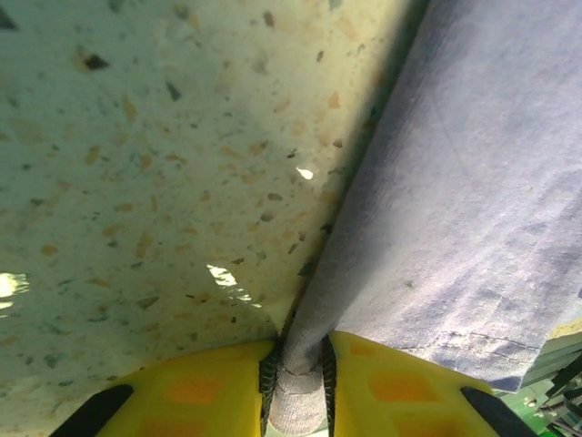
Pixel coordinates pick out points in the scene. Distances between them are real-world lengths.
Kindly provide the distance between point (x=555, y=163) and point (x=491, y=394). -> 6.2 cm
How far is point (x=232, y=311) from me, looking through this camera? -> 7.2 cm
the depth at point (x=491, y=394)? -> 6.0 cm
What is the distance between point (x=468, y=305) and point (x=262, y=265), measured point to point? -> 8.4 cm
